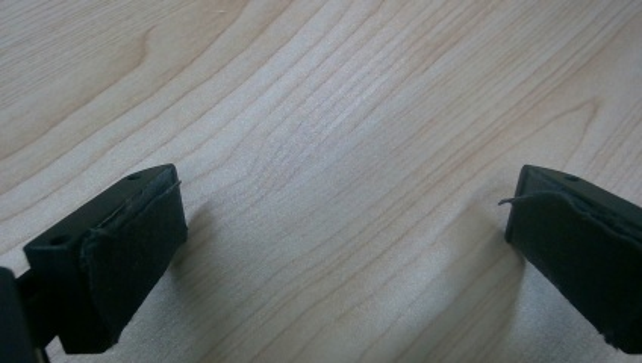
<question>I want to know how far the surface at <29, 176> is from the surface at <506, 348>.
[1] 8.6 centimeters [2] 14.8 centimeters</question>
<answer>2</answer>
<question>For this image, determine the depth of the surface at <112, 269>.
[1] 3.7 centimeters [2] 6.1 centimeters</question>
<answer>2</answer>
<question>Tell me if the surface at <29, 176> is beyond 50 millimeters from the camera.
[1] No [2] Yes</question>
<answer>2</answer>
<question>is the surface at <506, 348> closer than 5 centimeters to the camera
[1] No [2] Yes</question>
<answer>1</answer>
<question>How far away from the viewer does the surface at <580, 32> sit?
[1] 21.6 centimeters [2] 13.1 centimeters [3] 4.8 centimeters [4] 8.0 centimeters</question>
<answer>2</answer>
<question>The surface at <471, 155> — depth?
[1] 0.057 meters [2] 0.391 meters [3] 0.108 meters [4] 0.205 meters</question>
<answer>3</answer>
